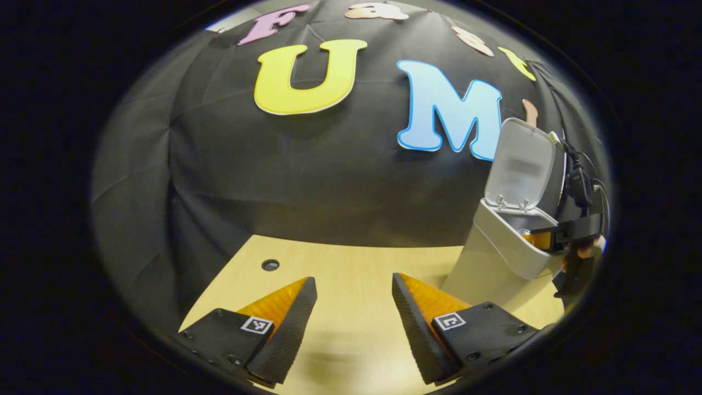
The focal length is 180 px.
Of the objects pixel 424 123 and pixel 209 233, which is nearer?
pixel 424 123

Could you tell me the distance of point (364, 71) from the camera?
328 mm

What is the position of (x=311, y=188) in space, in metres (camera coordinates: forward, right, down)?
(0.483, -0.108, -0.044)

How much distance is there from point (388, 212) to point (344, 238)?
174 millimetres

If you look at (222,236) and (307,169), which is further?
(222,236)

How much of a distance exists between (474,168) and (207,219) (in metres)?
1.009

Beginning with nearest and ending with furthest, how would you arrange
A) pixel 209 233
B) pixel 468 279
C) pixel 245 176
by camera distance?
pixel 468 279 → pixel 245 176 → pixel 209 233

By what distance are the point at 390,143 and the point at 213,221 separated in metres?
0.722

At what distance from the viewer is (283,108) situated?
1.234 feet

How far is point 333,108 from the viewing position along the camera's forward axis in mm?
380

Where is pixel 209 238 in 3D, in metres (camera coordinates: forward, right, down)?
(0.586, -0.632, 0.184)

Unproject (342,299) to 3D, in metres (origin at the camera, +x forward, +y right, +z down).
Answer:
(0.366, -0.019, 0.267)

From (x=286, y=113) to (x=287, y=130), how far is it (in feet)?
0.184

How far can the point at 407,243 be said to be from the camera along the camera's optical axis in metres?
0.575

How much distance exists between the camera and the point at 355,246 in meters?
0.582

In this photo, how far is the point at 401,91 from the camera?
35.6cm

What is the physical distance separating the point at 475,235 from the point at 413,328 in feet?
0.936

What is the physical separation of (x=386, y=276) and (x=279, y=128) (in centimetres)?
55.0

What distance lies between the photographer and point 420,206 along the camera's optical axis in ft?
1.634

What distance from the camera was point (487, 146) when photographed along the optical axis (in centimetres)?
40.6

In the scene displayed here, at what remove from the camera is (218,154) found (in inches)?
17.02

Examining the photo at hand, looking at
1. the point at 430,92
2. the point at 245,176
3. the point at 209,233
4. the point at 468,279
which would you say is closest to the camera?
the point at 468,279

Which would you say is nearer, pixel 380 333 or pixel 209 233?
pixel 380 333
